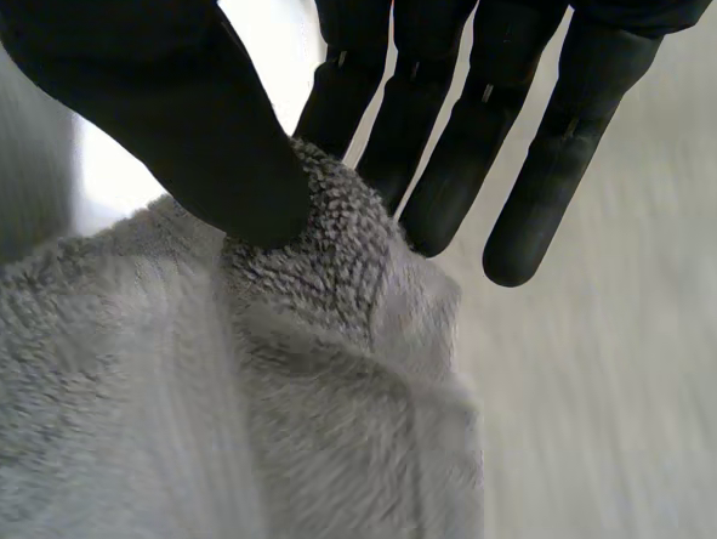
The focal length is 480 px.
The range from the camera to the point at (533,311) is 54.9 centimetres.
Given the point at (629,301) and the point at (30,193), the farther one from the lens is the point at (629,301).
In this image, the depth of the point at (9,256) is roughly 20.9 centimetres.
